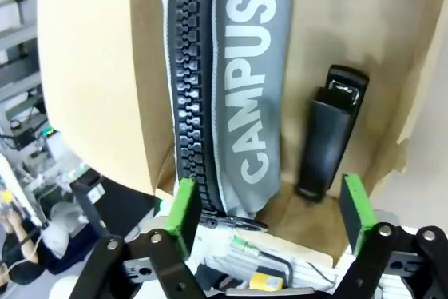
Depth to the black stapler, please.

210 mm

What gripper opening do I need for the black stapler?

34 mm

